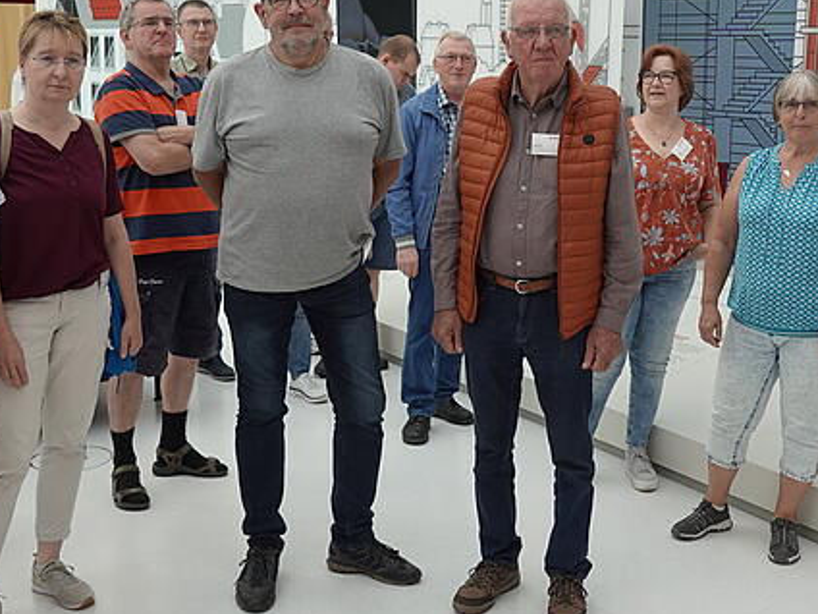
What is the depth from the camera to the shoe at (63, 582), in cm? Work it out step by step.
Edge pixels: (32, 569), (95, 603)
Actual size across the view: about 20.7 cm
Size in pixels = sqrt((95 - 32)^2 + (603 - 569)^2) = 72 px
Focal length: about 1200 px
Distance = focal length * actual size / size in pixels = 1200 * 20.7 / 72 = 345.0 cm
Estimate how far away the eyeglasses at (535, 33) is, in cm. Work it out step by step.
Edge pixels: (504, 34), (574, 35)
Actual size across the view: about 18.7 cm
Size in pixels = sqrt((574 - 504)^2 + (35 - 34)^2) = 70 px
Distance = focal length * actual size / size in pixels = 1200 * 18.7 / 70 = 320.6 cm
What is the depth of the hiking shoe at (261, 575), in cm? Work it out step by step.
Edge pixels: (261, 544), (253, 613)
Actual size across the view: about 20.8 cm
Size in pixels = sqrt((261 - 253)^2 + (613 - 544)^2) = 69 px
Distance = focal length * actual size / size in pixels = 1200 * 20.8 / 69 = 361.7 cm
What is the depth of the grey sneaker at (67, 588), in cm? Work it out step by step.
Edge pixels: (32, 569), (95, 603)
Actual size across the view: about 20.7 cm
Size in pixels = sqrt((95 - 32)^2 + (603 - 569)^2) = 72 px
Distance = focal length * actual size / size in pixels = 1200 * 20.7 / 72 = 345.0 cm
